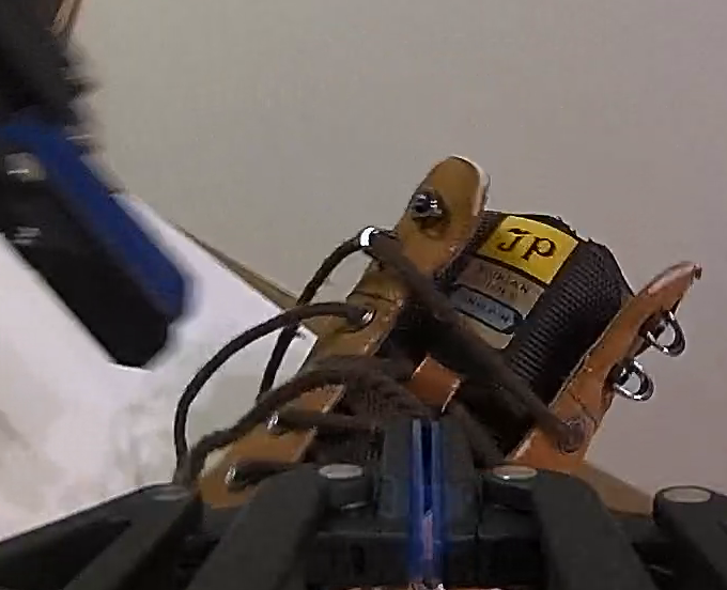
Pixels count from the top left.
Next: pixel [629, 416] or pixel [218, 158], which is closer to the camera? Reply in plain English.
It looks like pixel [629, 416] is nearer.

Next: pixel [720, 88] or pixel [247, 112], which is closer to the camera? Reply in plain English.
It looks like pixel [720, 88] is nearer.

Next: pixel [421, 129] or pixel [690, 33], which is closer to the camera? Reply in plain English.
It looks like pixel [690, 33] is nearer.

What's the z-distance of pixel [666, 159] from the camera (cm)? Reply in plain English.
Somewhere near 161 cm.

